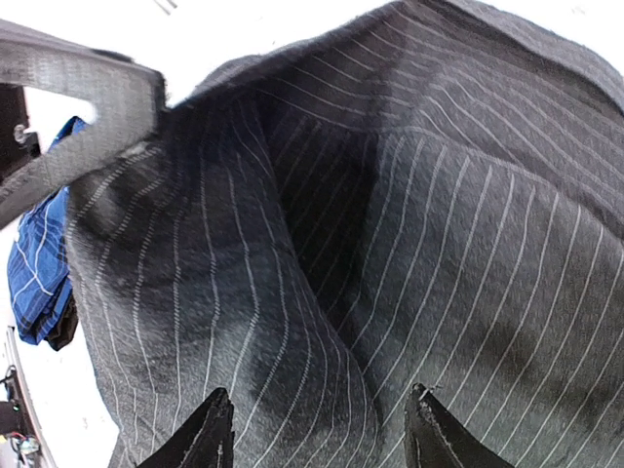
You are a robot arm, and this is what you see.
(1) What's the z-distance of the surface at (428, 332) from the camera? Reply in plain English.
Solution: Close to 0.144 meters.
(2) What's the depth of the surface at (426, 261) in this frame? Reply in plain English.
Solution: 0.149 meters from the camera.
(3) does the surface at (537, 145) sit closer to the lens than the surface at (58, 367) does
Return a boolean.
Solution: true
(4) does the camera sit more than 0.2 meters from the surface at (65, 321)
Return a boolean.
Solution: true
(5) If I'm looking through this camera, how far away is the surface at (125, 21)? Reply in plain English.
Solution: Approximately 0.464 meters.
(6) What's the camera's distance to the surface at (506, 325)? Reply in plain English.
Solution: Roughly 0.122 meters.
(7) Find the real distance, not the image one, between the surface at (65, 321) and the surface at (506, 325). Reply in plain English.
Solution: About 0.412 meters.
